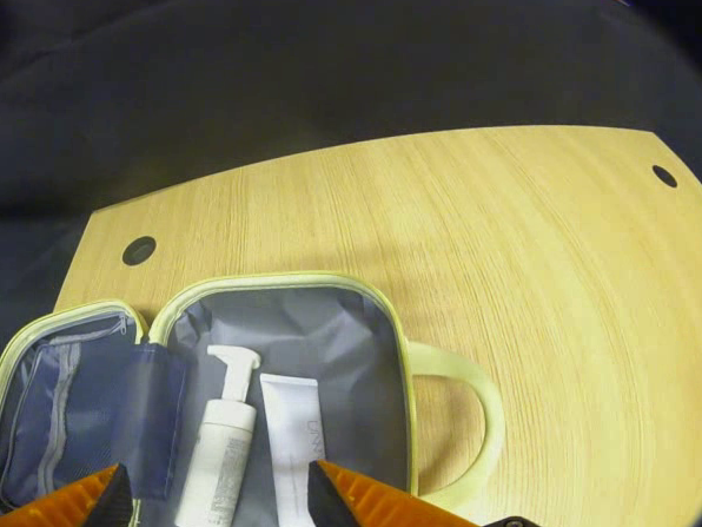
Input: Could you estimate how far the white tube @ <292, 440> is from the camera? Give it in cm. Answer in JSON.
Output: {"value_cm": 26.7}
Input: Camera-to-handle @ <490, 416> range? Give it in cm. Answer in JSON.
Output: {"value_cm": 24.6}
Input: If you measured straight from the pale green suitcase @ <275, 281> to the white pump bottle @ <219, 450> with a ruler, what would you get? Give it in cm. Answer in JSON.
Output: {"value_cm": 16.6}
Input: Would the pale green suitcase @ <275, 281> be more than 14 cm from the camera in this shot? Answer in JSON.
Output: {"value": true}
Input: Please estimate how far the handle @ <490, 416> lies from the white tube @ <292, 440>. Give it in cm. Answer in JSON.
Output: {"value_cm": 15.7}
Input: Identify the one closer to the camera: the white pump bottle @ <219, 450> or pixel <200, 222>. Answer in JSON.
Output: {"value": "white pump bottle @ <219, 450>"}
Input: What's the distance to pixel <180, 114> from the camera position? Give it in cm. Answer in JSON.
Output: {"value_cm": 37.3}
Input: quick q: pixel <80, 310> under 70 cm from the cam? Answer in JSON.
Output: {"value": true}
